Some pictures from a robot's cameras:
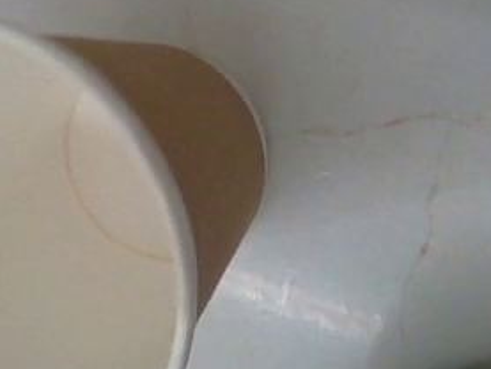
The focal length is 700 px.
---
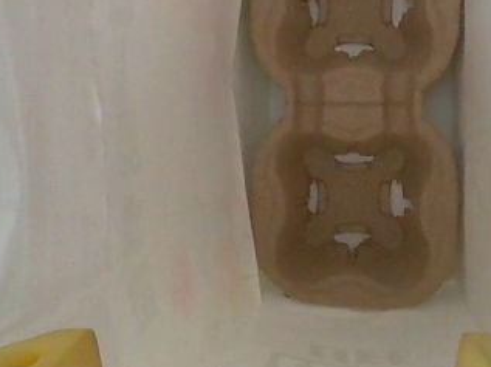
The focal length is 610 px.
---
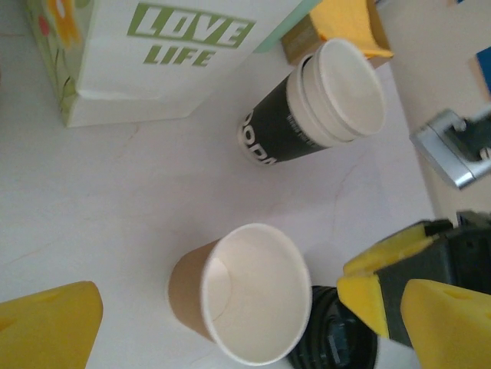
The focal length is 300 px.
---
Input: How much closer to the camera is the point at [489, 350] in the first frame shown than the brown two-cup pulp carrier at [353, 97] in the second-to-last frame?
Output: 0.118 m
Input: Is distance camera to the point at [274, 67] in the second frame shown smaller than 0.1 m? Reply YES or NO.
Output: NO
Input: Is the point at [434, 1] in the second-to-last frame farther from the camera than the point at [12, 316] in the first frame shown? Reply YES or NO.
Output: YES
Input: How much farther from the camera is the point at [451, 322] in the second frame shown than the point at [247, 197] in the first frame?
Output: 0.122 m
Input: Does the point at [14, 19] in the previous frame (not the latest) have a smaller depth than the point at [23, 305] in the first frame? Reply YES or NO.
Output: YES
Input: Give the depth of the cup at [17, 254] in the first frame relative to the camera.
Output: 0.178 m
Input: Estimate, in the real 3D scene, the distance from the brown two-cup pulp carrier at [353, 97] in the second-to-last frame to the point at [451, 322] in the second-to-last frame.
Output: 0.121 m
